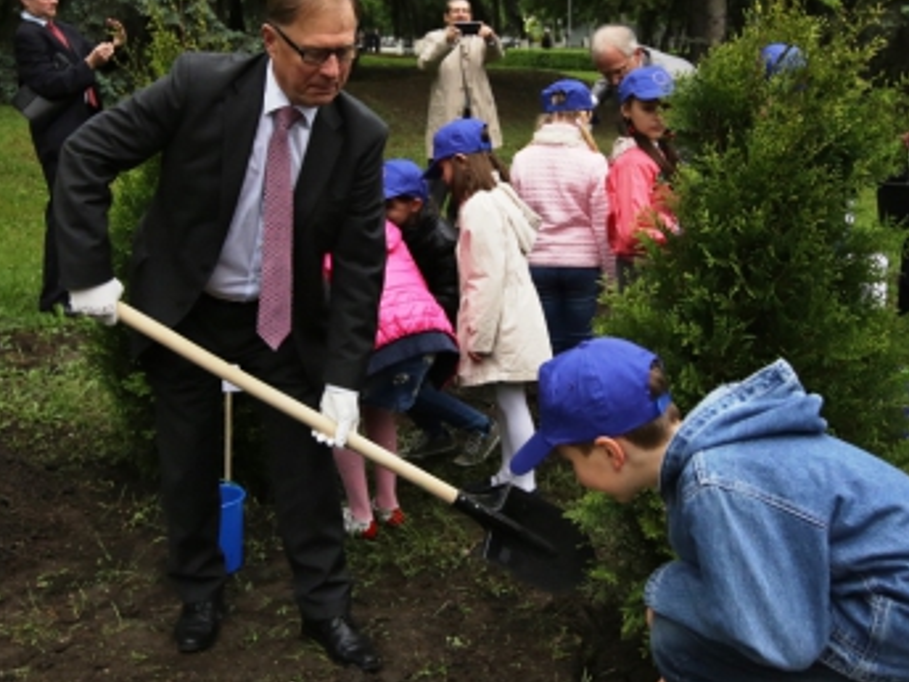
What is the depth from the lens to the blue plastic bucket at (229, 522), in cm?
415.6
